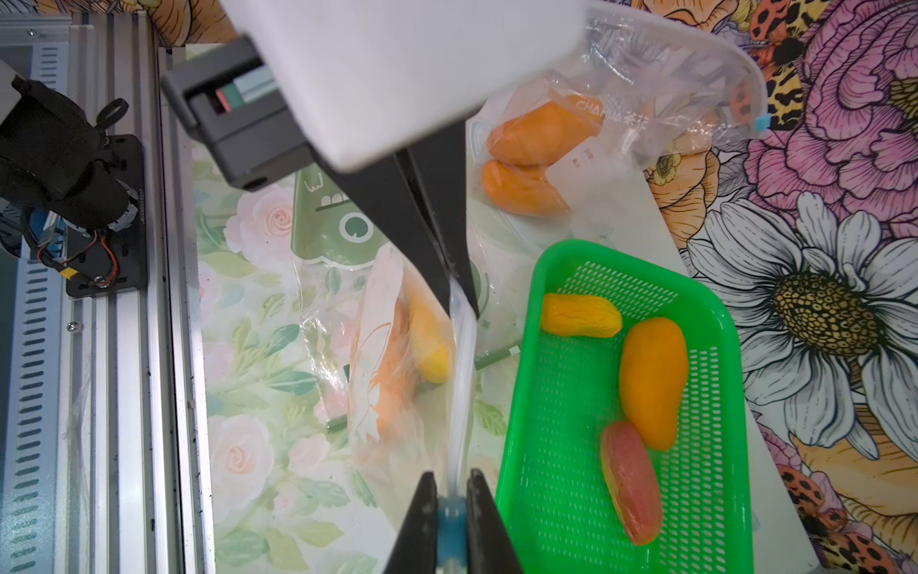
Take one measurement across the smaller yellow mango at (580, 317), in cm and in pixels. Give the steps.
Real size ≈ 4.9 cm
Edges: (580, 335), (582, 295)
Size in pixels = √((582 - 580)² + (335 - 295)²) = 40 px
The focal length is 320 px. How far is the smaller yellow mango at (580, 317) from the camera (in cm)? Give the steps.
Depth = focal length × real size / size in pixels = 320 × 4.9 / 40 = 39.2 cm
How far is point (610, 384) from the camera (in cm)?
43.4
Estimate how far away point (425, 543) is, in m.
0.068
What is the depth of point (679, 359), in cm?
38.8
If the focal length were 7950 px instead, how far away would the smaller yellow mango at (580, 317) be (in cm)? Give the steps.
Depth = focal length × real size / size in pixels = 7950 × 4.9 / 40 = 973.9 cm
